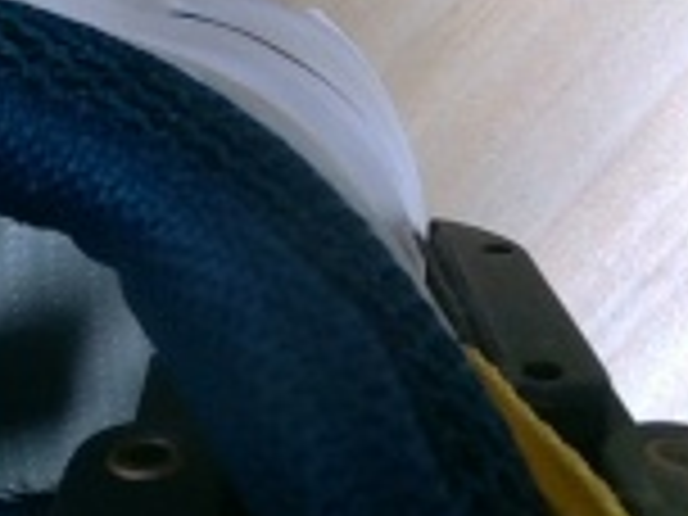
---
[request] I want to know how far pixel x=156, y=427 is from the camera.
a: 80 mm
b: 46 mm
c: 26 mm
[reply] a
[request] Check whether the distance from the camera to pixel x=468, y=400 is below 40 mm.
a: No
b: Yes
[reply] a
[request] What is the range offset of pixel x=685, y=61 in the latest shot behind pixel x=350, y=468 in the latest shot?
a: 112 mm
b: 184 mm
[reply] a
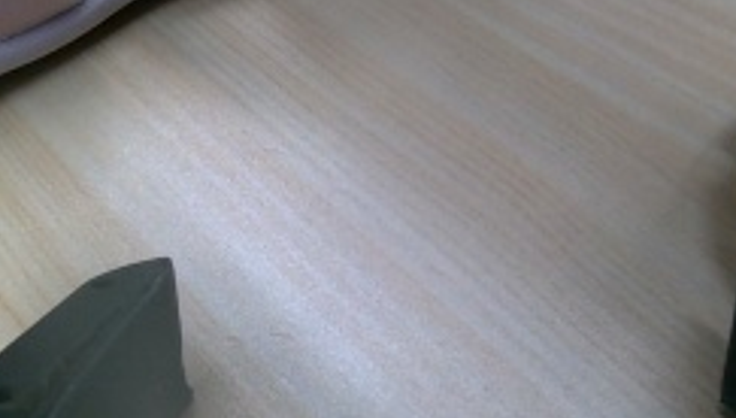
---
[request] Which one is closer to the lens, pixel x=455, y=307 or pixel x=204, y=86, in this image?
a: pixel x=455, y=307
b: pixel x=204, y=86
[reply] a
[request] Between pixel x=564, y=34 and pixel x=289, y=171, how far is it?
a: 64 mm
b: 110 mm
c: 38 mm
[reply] a
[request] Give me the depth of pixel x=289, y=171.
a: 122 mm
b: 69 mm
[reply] a
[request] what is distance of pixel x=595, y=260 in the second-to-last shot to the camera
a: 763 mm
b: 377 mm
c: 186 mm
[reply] c
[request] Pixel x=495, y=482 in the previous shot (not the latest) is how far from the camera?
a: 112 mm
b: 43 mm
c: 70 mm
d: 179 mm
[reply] c
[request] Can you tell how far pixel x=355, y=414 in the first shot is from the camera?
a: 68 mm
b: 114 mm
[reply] a
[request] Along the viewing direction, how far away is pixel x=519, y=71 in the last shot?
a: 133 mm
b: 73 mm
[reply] a
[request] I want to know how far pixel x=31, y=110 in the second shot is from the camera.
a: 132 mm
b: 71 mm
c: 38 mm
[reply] a
